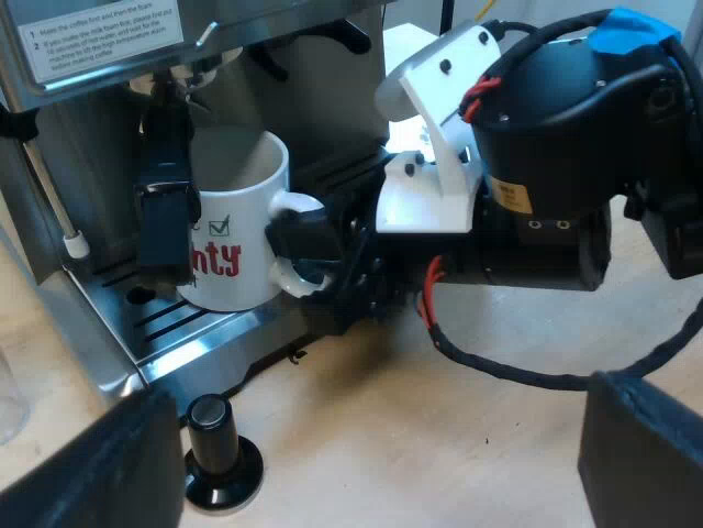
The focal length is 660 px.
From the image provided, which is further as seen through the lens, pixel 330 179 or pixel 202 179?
pixel 330 179

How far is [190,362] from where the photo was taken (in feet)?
1.34

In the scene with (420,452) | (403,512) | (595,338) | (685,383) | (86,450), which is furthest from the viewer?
(595,338)

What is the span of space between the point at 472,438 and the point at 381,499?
7.5cm

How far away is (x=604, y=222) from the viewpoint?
295 mm

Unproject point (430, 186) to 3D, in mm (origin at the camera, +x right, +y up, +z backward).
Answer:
(34, 46, -323)

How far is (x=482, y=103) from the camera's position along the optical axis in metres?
0.26

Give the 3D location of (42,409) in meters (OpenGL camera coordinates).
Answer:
(-0.211, -0.086, -0.446)

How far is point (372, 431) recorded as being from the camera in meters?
0.44

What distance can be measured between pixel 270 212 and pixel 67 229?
136 mm

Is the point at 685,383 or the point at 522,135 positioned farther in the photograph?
the point at 685,383

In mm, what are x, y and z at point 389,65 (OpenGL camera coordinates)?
(36, 270, -838)

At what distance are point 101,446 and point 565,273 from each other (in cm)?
24.1

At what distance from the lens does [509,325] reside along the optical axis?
1.682ft

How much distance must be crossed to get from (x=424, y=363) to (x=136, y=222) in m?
0.23

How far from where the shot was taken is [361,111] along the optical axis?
566 millimetres

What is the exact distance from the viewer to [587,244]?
0.942 feet

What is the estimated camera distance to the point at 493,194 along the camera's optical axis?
0.29 m

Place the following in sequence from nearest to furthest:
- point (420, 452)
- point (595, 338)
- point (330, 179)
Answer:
point (420, 452)
point (595, 338)
point (330, 179)

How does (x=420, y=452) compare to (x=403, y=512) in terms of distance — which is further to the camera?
(x=420, y=452)

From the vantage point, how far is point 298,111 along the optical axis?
521mm

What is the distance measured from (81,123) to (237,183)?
0.325 feet

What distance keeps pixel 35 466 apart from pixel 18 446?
0.068 ft
